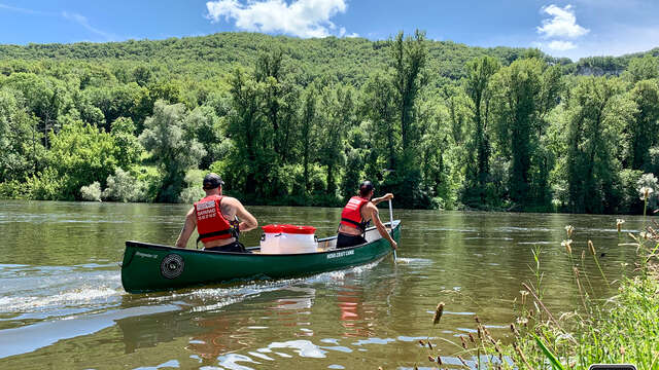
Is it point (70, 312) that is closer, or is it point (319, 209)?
point (70, 312)

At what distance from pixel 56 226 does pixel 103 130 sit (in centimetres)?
3675

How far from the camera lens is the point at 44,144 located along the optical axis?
62125 mm

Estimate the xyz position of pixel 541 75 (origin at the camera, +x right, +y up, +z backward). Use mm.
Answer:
(19702, 10211, -47750)

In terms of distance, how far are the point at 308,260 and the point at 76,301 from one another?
388cm

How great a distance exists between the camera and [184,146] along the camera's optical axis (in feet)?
140

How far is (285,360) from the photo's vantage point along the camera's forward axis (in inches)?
185

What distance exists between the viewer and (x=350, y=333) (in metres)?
5.66

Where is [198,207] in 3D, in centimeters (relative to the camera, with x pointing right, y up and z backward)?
(-206, -35, -803)

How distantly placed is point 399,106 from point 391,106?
66 cm

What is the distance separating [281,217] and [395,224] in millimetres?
14013

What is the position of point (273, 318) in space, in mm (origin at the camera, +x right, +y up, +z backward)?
(-693, -1647, -6336)

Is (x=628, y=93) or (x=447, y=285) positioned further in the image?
(x=628, y=93)

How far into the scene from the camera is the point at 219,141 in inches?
2124

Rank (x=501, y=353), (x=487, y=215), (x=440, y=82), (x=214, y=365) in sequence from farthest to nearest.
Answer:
(x=440, y=82), (x=487, y=215), (x=214, y=365), (x=501, y=353)

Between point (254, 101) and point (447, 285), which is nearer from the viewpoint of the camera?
point (447, 285)

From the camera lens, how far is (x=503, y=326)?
6.04 m

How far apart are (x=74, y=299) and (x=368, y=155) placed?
132 ft

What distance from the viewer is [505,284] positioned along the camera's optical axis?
9008 mm

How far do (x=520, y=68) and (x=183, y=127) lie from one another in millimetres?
30546

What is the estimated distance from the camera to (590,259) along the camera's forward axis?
42.0 feet

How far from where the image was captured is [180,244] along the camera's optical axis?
809cm

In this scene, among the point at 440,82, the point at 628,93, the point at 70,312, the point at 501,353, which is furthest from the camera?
the point at 440,82
